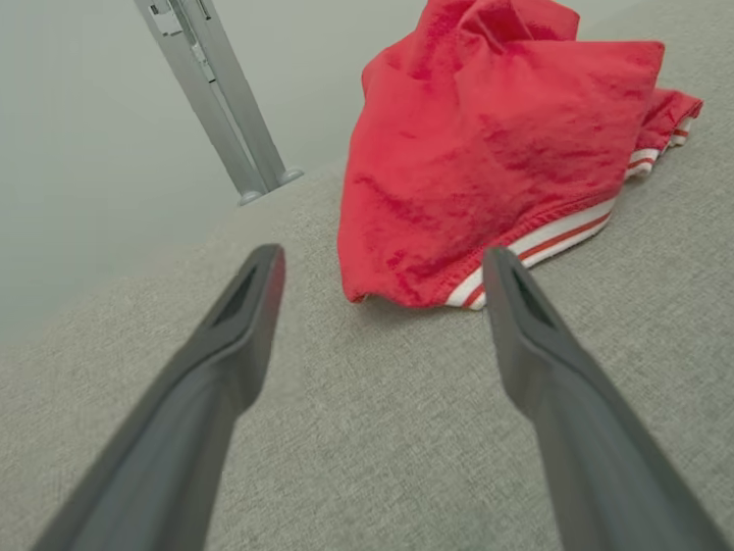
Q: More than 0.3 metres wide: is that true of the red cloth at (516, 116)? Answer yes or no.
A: no
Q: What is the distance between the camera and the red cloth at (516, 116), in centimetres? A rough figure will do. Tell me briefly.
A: The red cloth at (516, 116) sits 23 centimetres from the camera.
